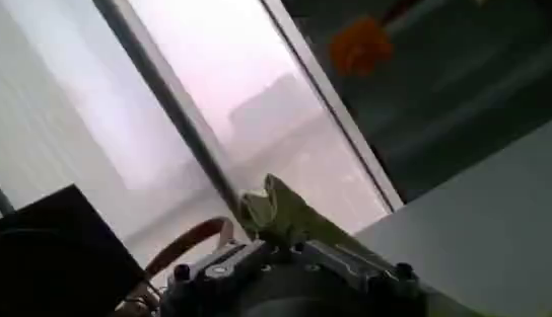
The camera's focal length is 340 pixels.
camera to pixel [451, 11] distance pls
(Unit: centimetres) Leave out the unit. 139.8
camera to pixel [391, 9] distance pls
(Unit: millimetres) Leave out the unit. 1199
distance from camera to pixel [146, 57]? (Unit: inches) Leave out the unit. 67.5
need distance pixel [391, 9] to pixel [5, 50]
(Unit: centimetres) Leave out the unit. 191.7
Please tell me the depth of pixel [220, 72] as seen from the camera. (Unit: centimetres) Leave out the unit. 170.3
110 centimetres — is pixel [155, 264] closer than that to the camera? no
